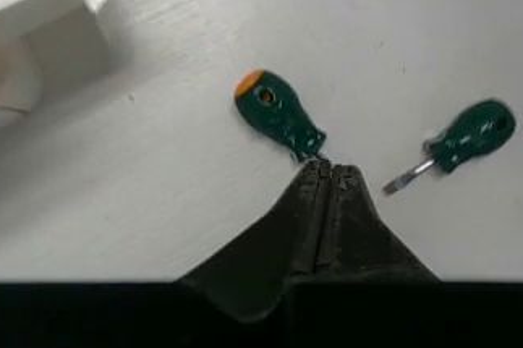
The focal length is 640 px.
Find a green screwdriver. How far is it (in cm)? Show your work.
Position in the image: (267, 104)
Edges: (244, 80), (318, 154)
Apparent size = sqrt((318 - 244)^2 + (154 - 80)^2) = 105 px
True size ≈ 6.3 cm
Distance = focal length * true size / apparent size = 640 * 6.3 / 105 = 38.4 cm
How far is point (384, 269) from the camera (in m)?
0.09
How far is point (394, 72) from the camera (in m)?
0.42
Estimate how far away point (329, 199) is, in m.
0.12
